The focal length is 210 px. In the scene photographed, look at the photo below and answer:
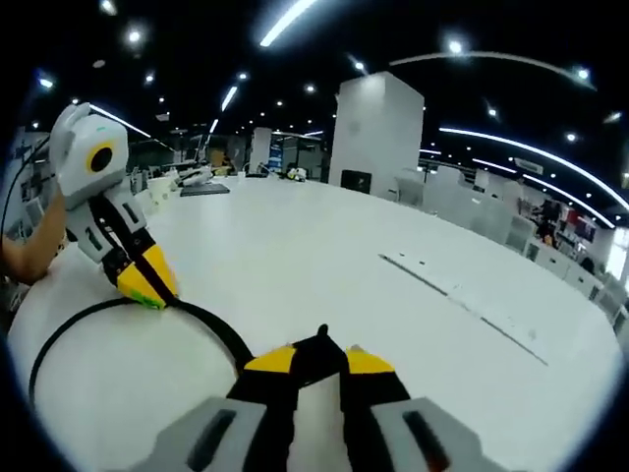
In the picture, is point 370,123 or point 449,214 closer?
point 449,214

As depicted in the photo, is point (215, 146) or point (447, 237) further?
point (215, 146)

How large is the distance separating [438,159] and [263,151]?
212.11 inches

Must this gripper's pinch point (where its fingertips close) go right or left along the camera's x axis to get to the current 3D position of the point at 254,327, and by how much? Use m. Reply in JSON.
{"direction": "left", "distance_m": 0.059}

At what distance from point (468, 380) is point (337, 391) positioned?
10.1 centimetres

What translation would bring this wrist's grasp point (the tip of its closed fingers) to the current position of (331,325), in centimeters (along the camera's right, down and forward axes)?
(0.0, 0.6, 2.9)

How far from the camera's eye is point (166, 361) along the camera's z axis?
0.309 feet

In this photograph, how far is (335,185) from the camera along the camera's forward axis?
3.269m

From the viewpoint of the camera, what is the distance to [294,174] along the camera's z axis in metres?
1.300

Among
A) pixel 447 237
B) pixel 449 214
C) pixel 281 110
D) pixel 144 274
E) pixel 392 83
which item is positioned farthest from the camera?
pixel 281 110

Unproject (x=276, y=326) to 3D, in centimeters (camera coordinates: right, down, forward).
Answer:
(-3.1, 5.9, 14.8)

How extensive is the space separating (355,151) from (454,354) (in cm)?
314.3

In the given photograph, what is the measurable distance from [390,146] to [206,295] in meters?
3.042

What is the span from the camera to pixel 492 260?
35.0cm

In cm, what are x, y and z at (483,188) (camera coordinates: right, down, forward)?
(500.4, -184.3, 457.0)

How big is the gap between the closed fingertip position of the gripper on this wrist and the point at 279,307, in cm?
6.1

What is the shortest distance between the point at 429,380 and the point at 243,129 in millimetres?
6804

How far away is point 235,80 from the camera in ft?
9.105

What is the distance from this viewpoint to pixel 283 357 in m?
0.096

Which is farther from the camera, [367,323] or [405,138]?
[405,138]

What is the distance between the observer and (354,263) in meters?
0.268

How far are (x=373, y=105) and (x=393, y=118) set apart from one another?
0.338 metres

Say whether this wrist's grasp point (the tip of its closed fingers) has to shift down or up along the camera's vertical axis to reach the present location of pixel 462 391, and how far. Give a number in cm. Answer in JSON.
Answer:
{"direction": "down", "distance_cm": 4.4}

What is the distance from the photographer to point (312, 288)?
203 millimetres

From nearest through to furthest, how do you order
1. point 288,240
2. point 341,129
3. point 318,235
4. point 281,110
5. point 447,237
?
point 288,240 → point 318,235 → point 447,237 → point 341,129 → point 281,110

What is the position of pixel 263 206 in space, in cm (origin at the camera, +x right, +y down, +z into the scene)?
(-13.8, -10.9, 51.5)

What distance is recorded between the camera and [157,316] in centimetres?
12.8
